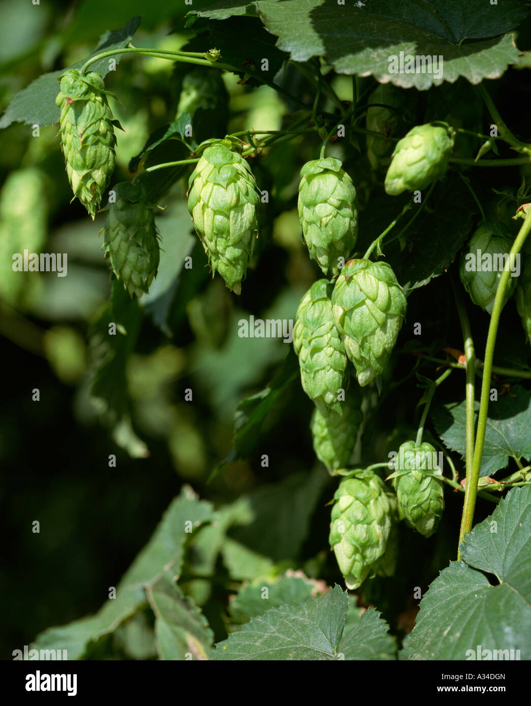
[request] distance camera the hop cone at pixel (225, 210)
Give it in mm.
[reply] Approximately 279 mm
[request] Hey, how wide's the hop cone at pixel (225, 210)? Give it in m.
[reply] Approximately 0.017 m
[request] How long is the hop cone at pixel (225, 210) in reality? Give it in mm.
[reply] Approximately 41 mm
